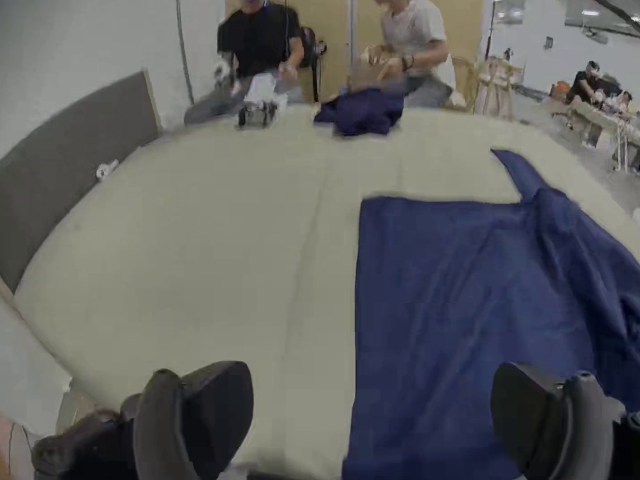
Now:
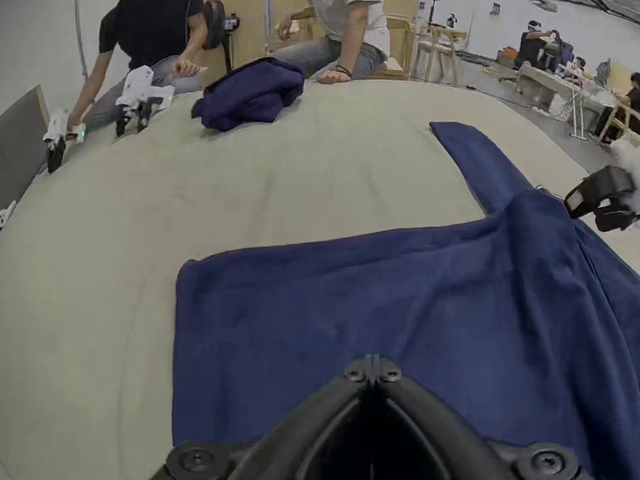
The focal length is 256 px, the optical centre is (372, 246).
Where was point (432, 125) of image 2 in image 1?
[493, 150]
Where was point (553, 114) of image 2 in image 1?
[600, 149]
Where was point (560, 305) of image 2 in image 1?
[562, 242]
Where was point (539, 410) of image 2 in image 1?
[552, 287]
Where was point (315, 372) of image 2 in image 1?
[441, 247]
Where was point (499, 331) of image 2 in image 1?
[528, 247]
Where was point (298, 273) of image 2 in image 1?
[427, 210]
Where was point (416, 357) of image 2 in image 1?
[488, 249]
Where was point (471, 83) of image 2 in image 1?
[525, 117]
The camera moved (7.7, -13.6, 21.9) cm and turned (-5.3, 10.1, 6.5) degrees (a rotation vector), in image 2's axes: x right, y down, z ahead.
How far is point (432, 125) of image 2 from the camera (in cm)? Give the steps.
Match in image 1: (493, 150)
Lens distortion: too large to triangulate
Estimated depth ≈ 47.3 cm
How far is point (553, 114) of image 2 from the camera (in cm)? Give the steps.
Match in image 1: (600, 149)
Lens distortion: too large to triangulate
Estimated depth ≈ 256.6 cm
